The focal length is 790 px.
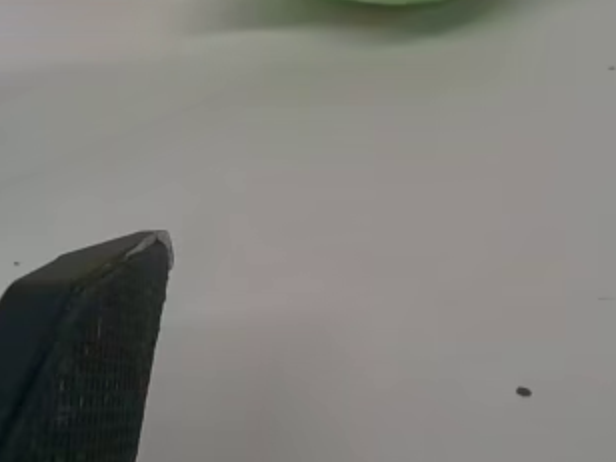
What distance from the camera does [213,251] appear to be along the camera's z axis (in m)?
0.142

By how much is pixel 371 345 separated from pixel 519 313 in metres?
0.025

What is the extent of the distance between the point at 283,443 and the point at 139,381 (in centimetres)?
2.7

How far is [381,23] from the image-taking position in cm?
19.3

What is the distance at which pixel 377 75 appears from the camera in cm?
17.8

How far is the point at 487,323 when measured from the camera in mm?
126

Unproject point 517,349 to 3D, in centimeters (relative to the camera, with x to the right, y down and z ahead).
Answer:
(3.3, 1.8, 12.2)

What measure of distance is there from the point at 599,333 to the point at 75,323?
0.080 meters

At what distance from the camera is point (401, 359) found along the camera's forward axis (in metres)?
0.122

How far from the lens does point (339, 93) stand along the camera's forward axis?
176mm

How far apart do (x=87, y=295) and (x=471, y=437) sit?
60mm

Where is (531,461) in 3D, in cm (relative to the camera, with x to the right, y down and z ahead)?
(3.1, 3.2, 10.8)

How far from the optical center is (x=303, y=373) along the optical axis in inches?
4.72

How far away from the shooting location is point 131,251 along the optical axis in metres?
0.093

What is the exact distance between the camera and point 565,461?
4.22 inches

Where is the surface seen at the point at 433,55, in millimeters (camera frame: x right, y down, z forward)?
(29, -41, 181)
